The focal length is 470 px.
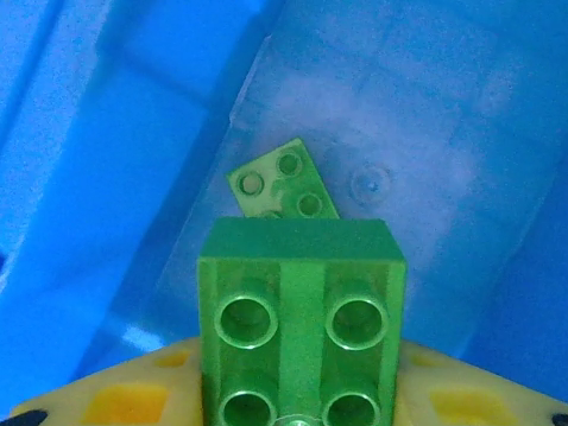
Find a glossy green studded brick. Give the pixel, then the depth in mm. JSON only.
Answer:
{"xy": [302, 349], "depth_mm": 75}

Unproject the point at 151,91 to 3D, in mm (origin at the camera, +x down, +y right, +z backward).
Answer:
(-28, -31, -108)

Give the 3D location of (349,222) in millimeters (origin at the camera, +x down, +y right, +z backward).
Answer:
(2, 12, -84)

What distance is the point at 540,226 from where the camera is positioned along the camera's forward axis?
176 millimetres

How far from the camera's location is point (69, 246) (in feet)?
0.340

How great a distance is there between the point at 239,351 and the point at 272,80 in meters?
0.133

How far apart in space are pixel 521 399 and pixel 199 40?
106 millimetres

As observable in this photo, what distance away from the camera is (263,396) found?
0.074 meters

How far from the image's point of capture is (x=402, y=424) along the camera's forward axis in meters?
0.067

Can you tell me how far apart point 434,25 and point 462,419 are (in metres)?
0.153

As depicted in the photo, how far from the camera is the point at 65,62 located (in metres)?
0.081

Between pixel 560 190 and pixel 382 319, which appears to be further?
pixel 560 190

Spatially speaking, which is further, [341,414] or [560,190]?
[560,190]

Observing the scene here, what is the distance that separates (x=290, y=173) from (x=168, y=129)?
0.184 feet

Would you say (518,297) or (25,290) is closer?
(25,290)

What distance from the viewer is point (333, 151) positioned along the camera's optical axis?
18.6 cm

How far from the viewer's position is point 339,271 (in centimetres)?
7.1

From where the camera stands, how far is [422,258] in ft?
0.615
